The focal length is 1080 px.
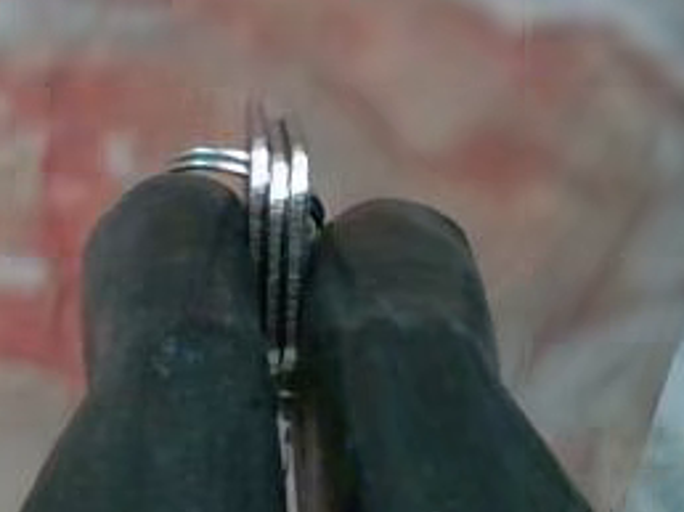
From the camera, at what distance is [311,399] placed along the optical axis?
77 mm

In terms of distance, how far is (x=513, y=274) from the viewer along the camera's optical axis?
0.297 metres

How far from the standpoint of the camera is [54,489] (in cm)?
6.3

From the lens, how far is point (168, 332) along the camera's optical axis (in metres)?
0.073

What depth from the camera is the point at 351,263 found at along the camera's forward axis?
88 mm

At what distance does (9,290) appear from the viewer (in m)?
0.262

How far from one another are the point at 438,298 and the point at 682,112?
0.696 ft

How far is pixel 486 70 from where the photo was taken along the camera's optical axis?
0.836ft

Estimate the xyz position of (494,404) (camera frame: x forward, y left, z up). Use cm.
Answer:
(7.1, -0.9, -1.0)

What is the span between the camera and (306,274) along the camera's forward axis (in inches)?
3.71

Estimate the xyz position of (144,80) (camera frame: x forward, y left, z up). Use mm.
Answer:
(236, 45, 39)

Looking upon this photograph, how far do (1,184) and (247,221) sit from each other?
0.164 meters

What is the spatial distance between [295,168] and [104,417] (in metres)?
0.038

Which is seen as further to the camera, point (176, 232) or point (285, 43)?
point (285, 43)

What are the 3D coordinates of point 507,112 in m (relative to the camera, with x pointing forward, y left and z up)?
(0.264, -0.039, 0.034)

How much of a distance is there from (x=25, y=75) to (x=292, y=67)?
0.060 metres

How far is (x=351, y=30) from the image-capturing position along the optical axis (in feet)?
0.789

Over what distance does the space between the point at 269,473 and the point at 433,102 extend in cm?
20.0

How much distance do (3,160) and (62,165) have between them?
0.045 feet
